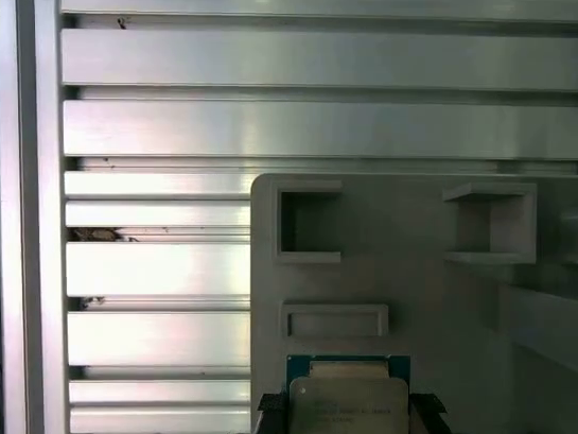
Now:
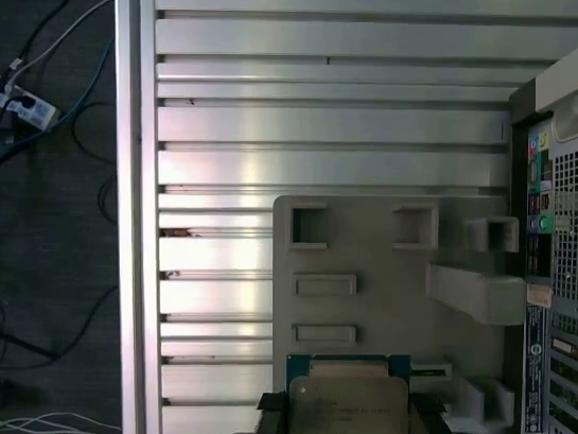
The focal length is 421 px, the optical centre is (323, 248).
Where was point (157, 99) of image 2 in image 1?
[61, 15]
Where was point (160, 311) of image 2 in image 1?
[73, 361]
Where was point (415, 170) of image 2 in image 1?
[482, 134]
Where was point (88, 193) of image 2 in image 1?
hidden
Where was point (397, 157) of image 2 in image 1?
[454, 113]
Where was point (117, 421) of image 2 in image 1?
out of view
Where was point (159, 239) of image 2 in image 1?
[67, 244]
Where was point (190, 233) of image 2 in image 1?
[120, 236]
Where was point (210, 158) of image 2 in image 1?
[152, 114]
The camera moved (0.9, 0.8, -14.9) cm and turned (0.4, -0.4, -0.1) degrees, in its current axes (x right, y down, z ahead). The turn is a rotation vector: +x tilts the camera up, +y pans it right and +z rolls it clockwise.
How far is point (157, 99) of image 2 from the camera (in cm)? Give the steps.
Same point in image 1: (61, 15)
Lens distortion: small
Corrected for the turn = (61, 15) rotated by (-0.4, 0.4, 0.1) degrees = (66, 19)
Disparity in x = 66 - 157 = -91 px
Pixels from centre = 66 - 323 = -257 px
Depth = (focal length · move right - pixels from centre · move ahead) / disparity = (421 · 0.9 - (-257) · (-14.9)) / (-91) = (378.9 - 3829.3) / (-91) = -3450.4 / (-91) = 37.9 cm
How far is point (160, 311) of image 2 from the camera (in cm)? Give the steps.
Same point in image 1: (73, 361)
Lens distortion: small
Corrected for the turn = (73, 361) rotated by (-0.4, 0.4, 0.1) degrees = (76, 363)
Disparity in x = 76 - 160 = -84 px
Pixels from centre = 76 - 323 = -247 px
Depth = (focal length · move right - pixels from centre · move ahead) / disparity = (421 · 0.9 - (-247) · (-14.9)) / (-84) = (378.9 - 3680.3) / (-84) = -3301.4 / (-84) = 39.3 cm
